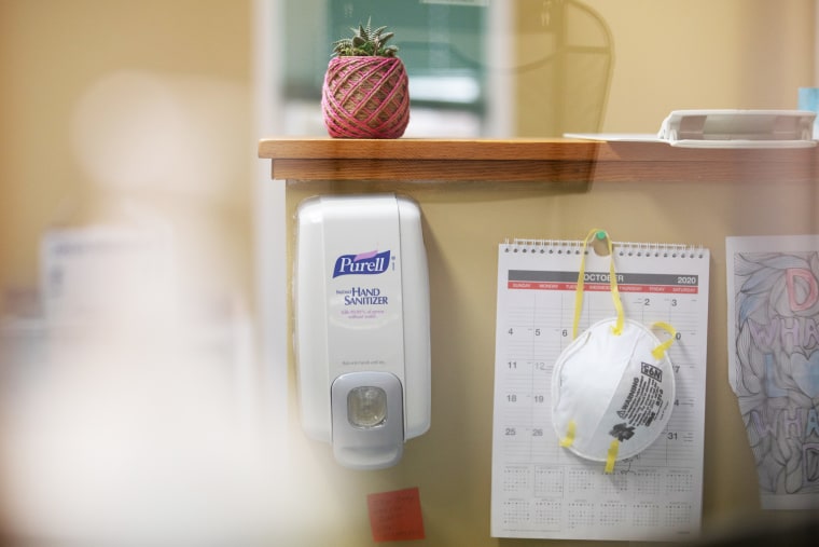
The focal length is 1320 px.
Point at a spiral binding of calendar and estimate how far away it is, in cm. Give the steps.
Location: (615, 246)
Edges: (503, 242), (704, 253)
Size in the image = √((704 - 503)² + (253 - 242)²) = 201 px
Physical size ≈ 20.1 cm
Depth = focal length × physical size / size in the image = 1320 × 20.1 / 201 = 132.0 cm
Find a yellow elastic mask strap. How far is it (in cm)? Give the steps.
Location: (611, 283)
Edges: (596, 228), (614, 334)
Size in the image = √((614 - 596)² + (334 - 228)²) = 108 px
Physical size ≈ 10.8 cm
Depth = focal length × physical size / size in the image = 1320 × 10.8 / 108 = 132.0 cm
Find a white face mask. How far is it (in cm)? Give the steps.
Location: (612, 385)
Edges: (606, 234), (606, 469)
Size in the image = 469 - 234 = 235 px
Physical size ≈ 23.2 cm
Depth = focal length × physical size / size in the image = 1320 × 23.2 / 235 = 130.3 cm
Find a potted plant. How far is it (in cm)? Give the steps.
Location: (365, 87)
Edges: (365, 137), (368, 21)
Size in the image = √((368 - 365)² + (137 - 21)²) = 116 px
Physical size ≈ 11.1 cm
Depth = focal length × physical size / size in the image = 1320 × 11.1 / 116 = 126.3 cm
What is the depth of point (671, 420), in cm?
133.2
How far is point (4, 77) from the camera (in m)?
1.187
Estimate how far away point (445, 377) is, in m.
1.323
